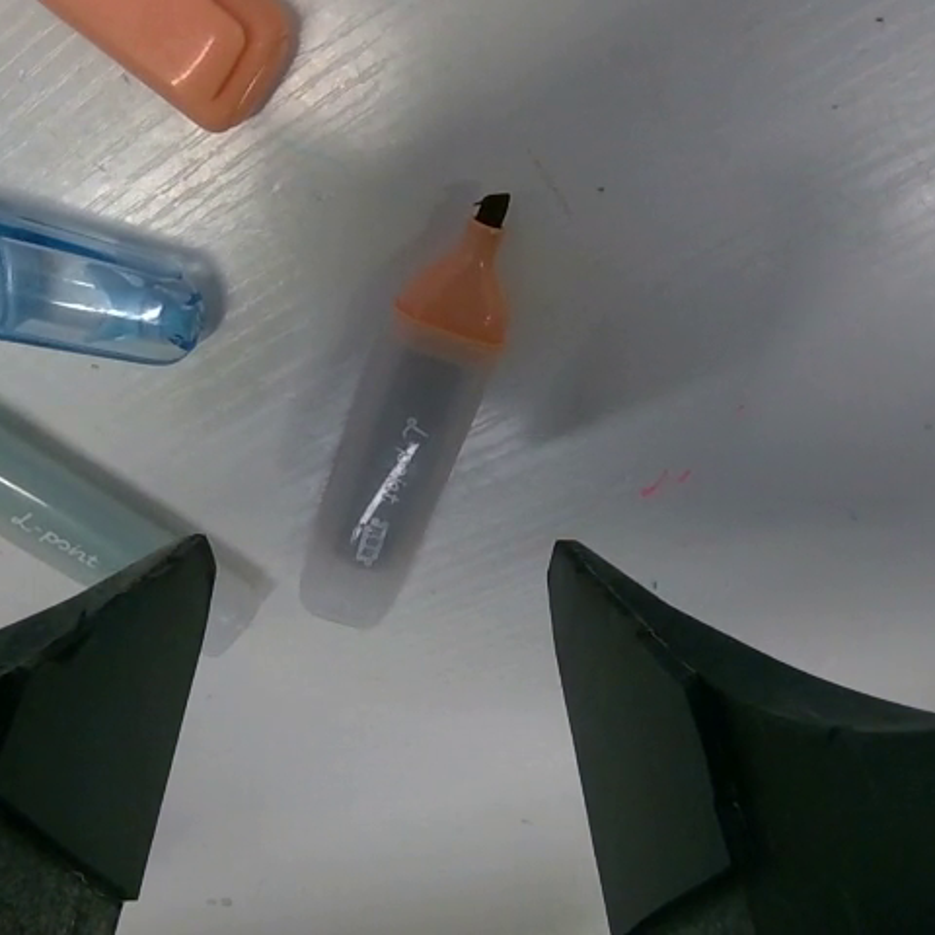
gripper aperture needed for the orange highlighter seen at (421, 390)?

Just about 2.5 centimeters.

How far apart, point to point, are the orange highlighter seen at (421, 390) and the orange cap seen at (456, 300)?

Approximately 2.1 centimeters.

